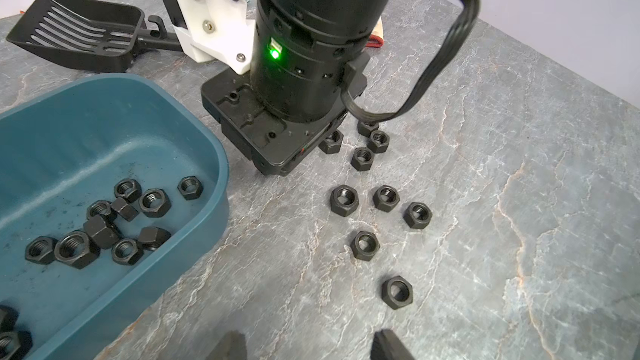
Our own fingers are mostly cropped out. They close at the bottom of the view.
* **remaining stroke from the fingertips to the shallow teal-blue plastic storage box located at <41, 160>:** 0.136 m
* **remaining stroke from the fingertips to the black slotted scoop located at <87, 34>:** 0.315 m
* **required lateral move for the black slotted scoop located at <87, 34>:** left
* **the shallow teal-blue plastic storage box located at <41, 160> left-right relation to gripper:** left
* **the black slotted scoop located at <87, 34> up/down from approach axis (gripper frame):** up 0.117 m
